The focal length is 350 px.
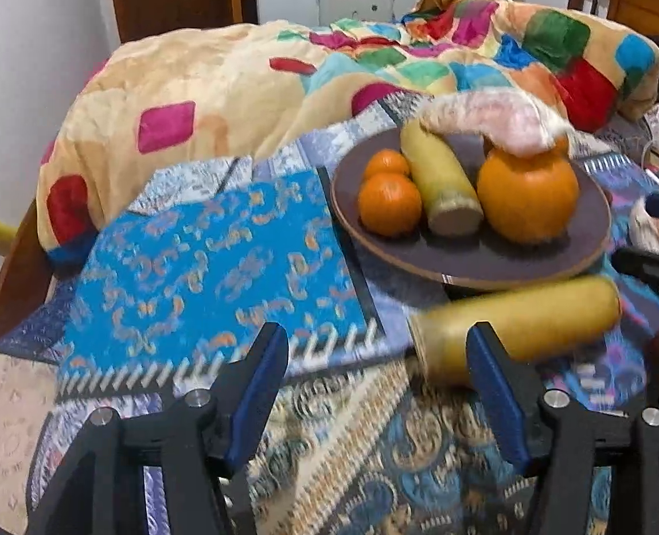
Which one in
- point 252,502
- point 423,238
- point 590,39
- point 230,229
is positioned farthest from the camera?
point 590,39

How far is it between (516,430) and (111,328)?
0.718 feet

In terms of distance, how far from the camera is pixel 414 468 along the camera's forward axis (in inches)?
4.97

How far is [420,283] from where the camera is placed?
0.191m

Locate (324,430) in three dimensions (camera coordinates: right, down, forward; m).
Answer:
(-0.004, 0.071, 0.143)

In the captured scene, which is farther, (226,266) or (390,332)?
(226,266)

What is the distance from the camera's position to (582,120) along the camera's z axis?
475 millimetres

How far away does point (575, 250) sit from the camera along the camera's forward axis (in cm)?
17.2

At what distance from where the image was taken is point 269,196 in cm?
25.2

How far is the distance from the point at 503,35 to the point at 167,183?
761mm

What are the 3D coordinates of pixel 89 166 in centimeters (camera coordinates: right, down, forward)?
(-39.1, -14.8, 45.0)

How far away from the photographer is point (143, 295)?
0.206 metres

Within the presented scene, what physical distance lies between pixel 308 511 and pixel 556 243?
7.84 inches

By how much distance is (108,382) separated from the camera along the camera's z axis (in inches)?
6.47

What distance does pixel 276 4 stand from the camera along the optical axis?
1524 mm

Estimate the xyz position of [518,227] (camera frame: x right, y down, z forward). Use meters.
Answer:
(0.103, -0.021, 0.173)

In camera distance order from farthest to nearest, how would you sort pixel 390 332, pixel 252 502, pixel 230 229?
pixel 230 229 > pixel 390 332 > pixel 252 502

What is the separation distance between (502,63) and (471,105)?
0.519 m

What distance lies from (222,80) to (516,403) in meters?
0.566

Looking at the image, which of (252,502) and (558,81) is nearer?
(252,502)

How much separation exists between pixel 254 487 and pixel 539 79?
2.262 feet

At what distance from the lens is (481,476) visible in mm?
117

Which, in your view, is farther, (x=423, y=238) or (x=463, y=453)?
(x=423, y=238)
